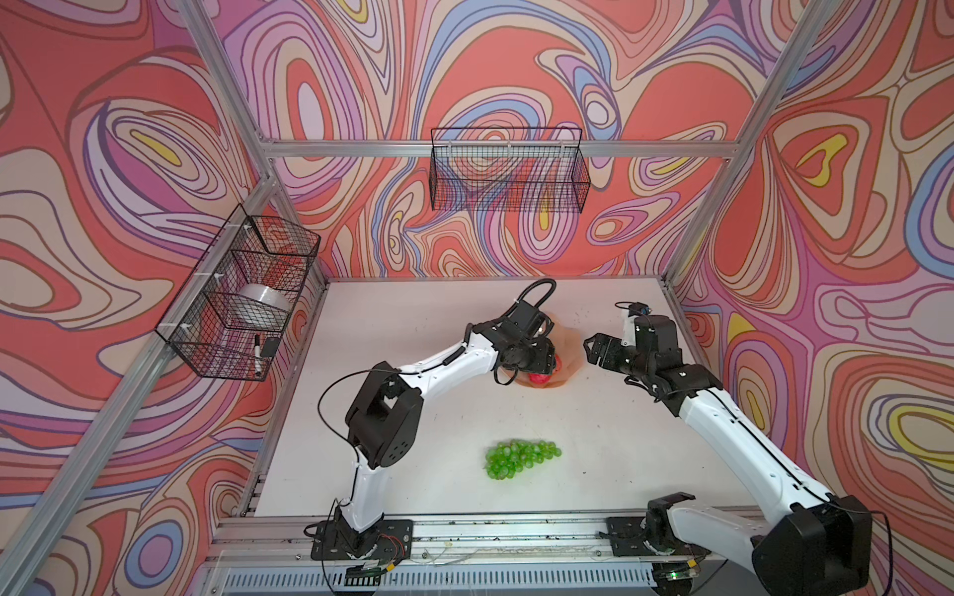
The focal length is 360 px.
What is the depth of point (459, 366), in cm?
57.8
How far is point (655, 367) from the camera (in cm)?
61.3
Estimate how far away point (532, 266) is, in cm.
126.1
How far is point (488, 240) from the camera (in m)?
1.175
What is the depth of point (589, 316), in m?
1.145
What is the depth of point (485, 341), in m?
0.640
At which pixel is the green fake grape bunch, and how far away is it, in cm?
(507, 459), 80.9 cm
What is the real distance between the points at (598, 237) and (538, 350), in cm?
55.3
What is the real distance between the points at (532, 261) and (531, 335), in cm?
56.6
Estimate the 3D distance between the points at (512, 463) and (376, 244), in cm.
77.6
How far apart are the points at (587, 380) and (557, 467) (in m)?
0.257
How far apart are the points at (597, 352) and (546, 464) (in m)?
0.300
